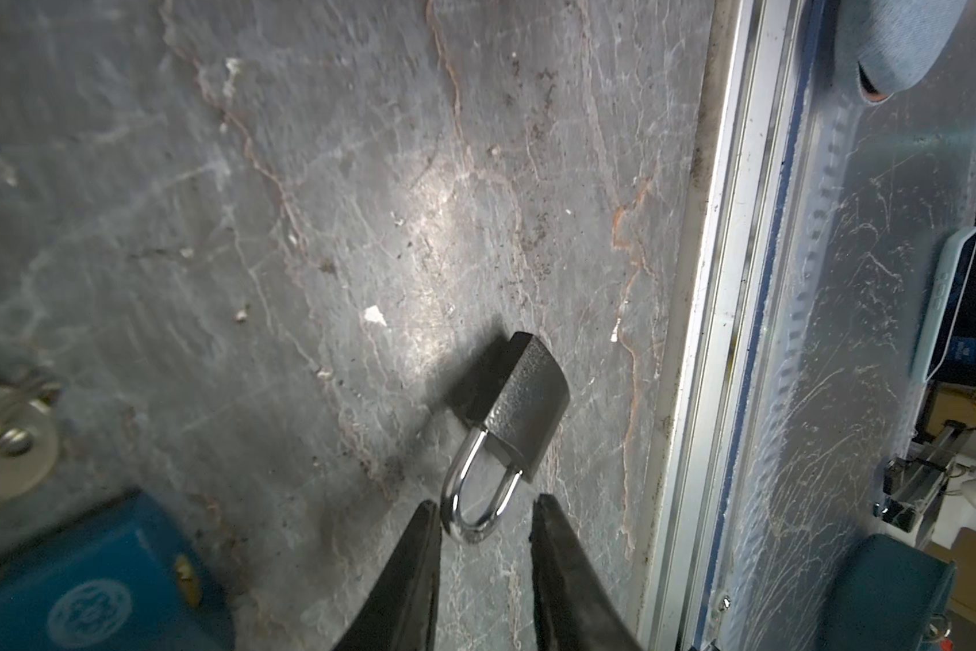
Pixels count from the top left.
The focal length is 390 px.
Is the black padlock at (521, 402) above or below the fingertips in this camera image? above
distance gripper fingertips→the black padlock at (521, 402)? 0.030 m
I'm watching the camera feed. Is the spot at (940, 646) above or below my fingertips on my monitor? below
